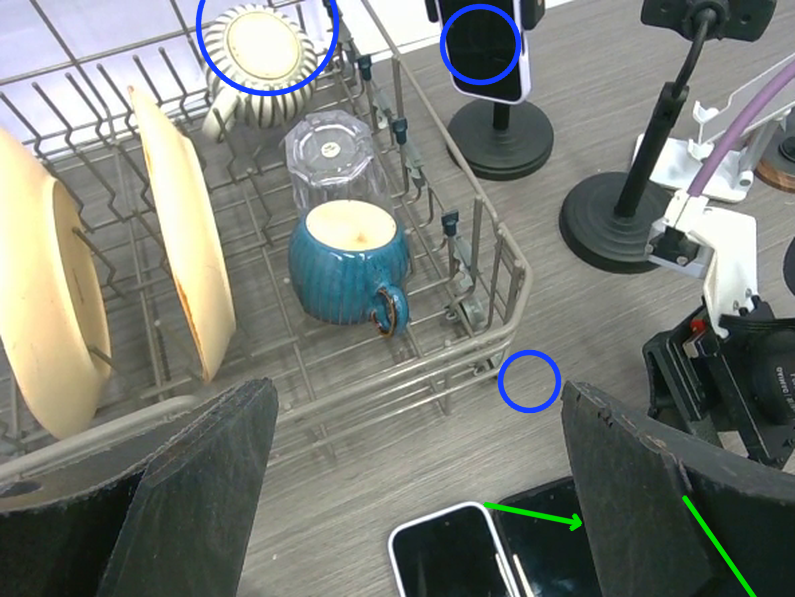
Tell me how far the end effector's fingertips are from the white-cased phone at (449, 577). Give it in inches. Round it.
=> around 10 in
